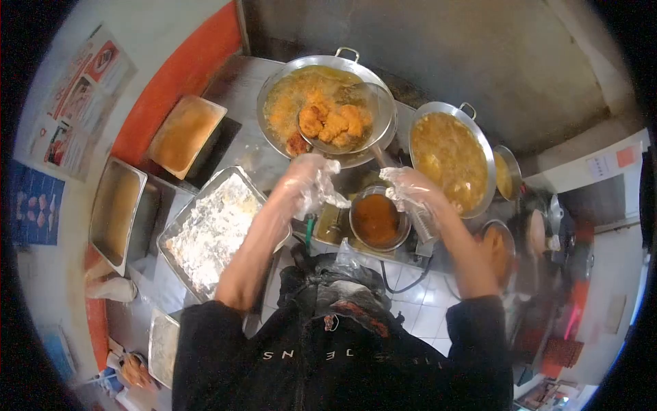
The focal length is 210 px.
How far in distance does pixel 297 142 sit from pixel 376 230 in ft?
1.493

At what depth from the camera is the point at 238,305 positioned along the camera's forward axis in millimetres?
282

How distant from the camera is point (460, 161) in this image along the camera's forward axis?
29.00 inches

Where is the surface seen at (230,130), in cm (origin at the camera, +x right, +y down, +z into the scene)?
(-47.4, -32.1, 84.4)

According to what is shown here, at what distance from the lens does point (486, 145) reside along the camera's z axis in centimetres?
75.4

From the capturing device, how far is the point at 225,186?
58.1cm

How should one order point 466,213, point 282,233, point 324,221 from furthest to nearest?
point 324,221
point 466,213
point 282,233

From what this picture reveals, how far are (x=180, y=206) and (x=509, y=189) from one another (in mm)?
1692

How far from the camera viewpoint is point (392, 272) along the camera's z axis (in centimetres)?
149.1

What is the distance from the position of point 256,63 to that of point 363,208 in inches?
35.93

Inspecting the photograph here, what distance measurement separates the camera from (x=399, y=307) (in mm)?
1508

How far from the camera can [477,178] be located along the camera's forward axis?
0.743 m

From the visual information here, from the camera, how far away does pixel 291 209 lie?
33.0cm

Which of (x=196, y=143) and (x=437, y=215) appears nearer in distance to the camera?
(x=437, y=215)

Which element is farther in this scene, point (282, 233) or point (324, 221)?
point (324, 221)

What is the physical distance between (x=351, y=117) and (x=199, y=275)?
2.332 ft

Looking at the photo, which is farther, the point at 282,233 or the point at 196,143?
the point at 196,143

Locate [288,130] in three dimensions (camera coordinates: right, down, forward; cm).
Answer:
(-14.4, -21.8, 62.6)

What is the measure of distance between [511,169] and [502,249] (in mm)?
542

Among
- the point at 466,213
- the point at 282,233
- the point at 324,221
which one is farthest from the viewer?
the point at 324,221

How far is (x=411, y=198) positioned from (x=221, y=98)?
97.4cm

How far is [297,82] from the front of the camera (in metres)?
0.673

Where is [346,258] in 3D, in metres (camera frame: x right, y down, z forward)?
(0.034, 0.153, 0.544)
